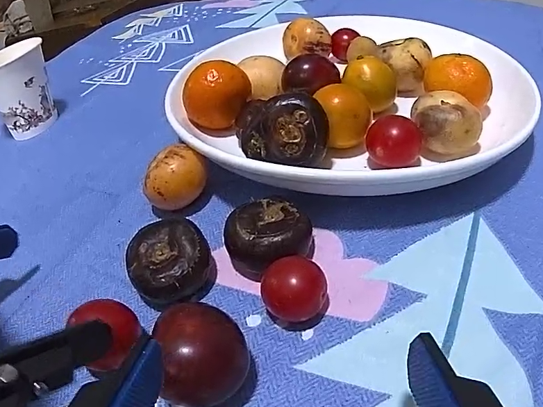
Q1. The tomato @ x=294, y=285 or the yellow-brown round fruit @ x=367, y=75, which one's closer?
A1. The tomato.

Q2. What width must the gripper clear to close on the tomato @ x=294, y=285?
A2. My estimate is 2.7 centimeters.

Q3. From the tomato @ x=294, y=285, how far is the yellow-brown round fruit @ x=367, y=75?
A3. Around 15.9 centimeters.

